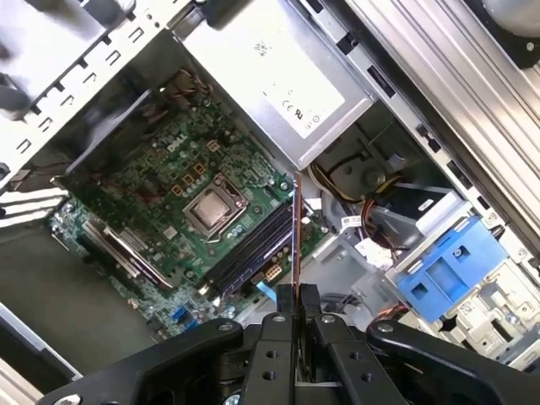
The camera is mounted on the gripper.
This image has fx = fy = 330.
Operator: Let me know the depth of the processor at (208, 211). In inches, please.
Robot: The camera is 15.6 inches from the processor at (208, 211).
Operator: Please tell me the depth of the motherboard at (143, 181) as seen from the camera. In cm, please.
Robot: The motherboard at (143, 181) sits about 39.4 centimeters away.
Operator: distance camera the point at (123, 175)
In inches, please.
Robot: About 15.5 inches from the camera.
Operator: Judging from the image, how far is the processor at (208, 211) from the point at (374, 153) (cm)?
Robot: Around 21.2 centimeters.
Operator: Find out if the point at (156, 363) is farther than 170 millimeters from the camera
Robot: No.
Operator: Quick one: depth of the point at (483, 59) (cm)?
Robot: I'd estimate 39.7 centimeters.
